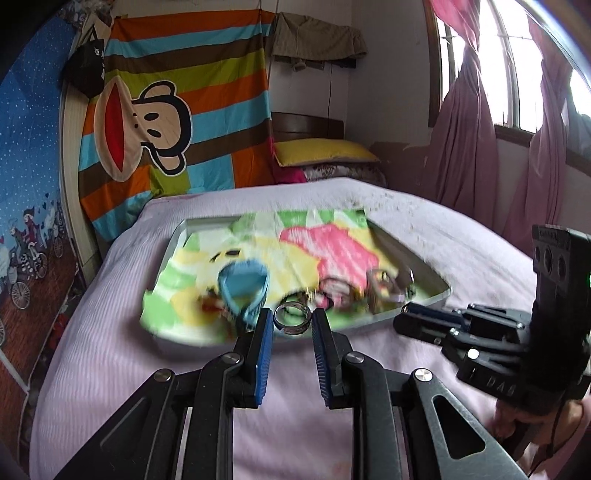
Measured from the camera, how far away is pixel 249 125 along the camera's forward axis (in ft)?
4.177

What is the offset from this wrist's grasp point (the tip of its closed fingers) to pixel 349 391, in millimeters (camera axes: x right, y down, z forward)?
(20, 11, -64)

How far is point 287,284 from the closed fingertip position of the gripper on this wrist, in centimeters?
14.8

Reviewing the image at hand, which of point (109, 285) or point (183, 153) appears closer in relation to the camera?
point (109, 285)

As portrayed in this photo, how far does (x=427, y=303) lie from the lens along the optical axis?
0.222 m

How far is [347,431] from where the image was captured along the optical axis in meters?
0.129

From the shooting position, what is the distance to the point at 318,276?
0.300 meters

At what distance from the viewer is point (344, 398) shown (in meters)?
0.065

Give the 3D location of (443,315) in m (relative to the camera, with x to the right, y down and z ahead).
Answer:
(0.118, 0.045, 0.146)

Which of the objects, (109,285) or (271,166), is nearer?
(109,285)

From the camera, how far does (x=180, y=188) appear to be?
115.2cm

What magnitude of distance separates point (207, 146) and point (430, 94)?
1.403 meters

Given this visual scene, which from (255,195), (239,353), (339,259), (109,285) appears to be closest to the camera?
(239,353)

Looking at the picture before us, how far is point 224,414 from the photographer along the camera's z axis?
0.170ft

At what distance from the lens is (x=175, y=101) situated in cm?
106.8

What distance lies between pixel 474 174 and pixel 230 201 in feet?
3.441

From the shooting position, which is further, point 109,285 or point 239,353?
point 109,285

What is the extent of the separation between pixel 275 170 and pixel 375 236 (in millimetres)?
973

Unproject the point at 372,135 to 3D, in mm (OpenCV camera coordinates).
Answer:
(599, -910, 1441)

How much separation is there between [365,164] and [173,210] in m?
1.218

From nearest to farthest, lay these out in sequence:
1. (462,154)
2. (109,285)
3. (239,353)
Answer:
(239,353)
(109,285)
(462,154)

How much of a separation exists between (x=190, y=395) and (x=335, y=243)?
339mm

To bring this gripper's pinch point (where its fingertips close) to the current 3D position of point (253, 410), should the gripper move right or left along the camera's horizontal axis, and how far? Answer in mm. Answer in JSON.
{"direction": "left", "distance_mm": 28}

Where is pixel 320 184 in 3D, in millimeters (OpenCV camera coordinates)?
(79, -201, 600)

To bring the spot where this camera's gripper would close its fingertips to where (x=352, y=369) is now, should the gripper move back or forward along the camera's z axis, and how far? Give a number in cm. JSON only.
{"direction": "back", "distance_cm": 5.9}

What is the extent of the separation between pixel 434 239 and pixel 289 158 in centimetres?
102.2

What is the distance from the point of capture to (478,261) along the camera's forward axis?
0.313 meters
